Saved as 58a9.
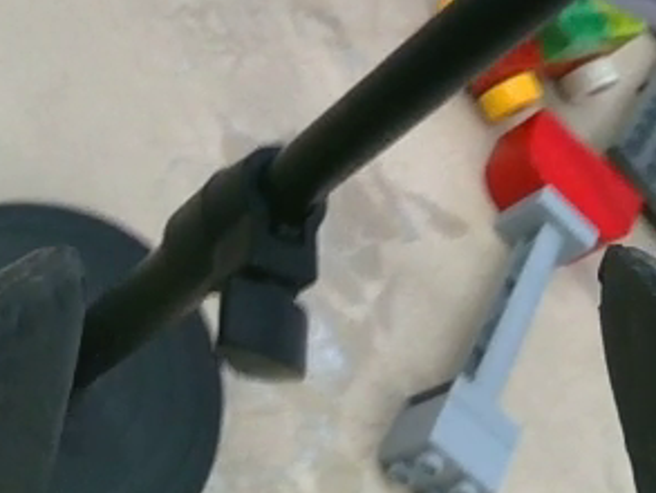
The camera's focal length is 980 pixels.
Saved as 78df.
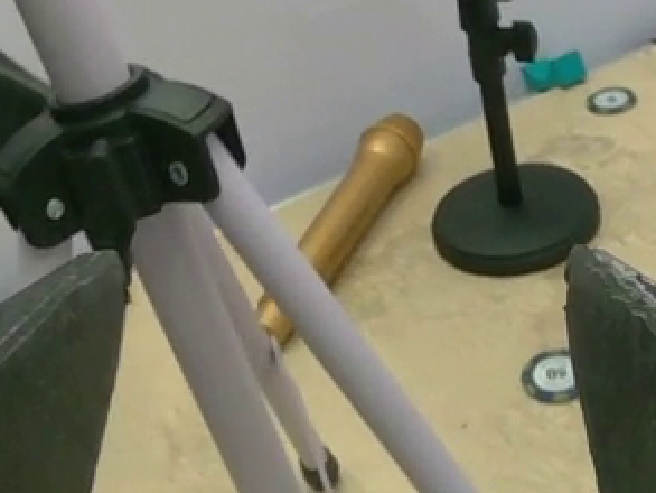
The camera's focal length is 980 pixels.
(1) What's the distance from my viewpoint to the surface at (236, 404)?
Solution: Roughly 28.6 centimetres
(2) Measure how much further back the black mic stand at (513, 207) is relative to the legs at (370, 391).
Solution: Roughly 40.7 centimetres
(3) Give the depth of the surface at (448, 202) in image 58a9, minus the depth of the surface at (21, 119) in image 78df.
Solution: 11.2 centimetres
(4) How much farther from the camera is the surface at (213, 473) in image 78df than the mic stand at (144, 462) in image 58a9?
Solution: 26.9 centimetres
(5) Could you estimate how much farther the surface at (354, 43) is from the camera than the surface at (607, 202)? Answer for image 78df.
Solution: Roughly 13.8 centimetres
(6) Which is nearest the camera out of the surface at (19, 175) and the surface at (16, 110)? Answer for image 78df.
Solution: The surface at (19, 175)
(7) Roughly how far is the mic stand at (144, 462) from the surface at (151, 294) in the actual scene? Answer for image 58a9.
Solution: Roughly 9.9 centimetres
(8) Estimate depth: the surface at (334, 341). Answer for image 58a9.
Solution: Roughly 36.0 centimetres
